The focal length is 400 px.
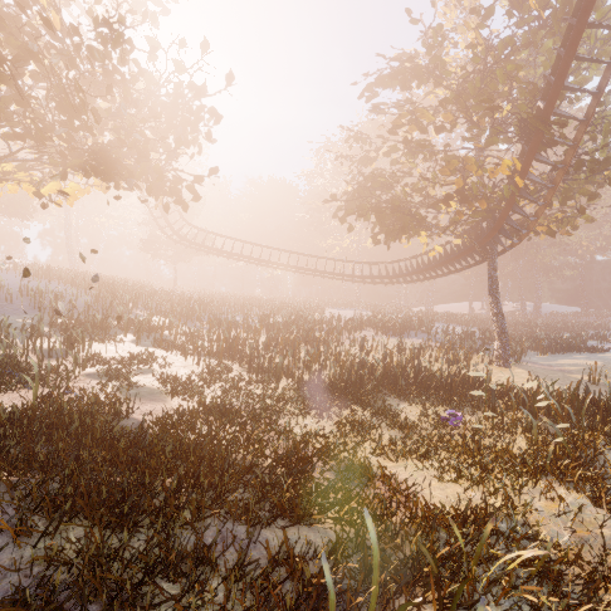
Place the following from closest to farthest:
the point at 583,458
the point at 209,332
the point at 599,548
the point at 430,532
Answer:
the point at 430,532 < the point at 599,548 < the point at 583,458 < the point at 209,332

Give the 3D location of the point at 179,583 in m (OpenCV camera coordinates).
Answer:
(-1.36, 3.01, 4.14)

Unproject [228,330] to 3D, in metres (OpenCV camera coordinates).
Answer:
(-3.72, 1.25, 19.23)

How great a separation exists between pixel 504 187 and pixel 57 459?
61.9 feet

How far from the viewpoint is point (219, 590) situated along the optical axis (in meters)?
4.12

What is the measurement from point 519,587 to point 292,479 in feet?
11.3

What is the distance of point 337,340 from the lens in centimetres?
2333

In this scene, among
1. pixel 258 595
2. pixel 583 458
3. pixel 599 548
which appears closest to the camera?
pixel 258 595

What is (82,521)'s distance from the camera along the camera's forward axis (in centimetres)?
486

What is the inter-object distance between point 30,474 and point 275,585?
4.44 meters

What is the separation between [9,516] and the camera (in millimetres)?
4987

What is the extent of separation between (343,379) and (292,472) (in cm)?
798

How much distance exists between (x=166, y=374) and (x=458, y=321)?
39806 mm

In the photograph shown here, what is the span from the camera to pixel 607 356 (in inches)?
1087

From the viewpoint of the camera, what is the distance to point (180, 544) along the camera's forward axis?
480 cm

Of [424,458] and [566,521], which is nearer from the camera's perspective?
[566,521]

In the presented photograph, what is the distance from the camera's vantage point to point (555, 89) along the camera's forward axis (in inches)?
593

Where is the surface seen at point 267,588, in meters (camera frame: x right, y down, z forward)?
(-0.42, 3.11, 4.22)

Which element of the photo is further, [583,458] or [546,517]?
[583,458]

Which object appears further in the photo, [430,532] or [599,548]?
[599,548]

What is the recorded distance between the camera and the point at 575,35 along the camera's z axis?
45.8ft

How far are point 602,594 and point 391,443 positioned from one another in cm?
498

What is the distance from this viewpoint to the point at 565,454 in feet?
26.3
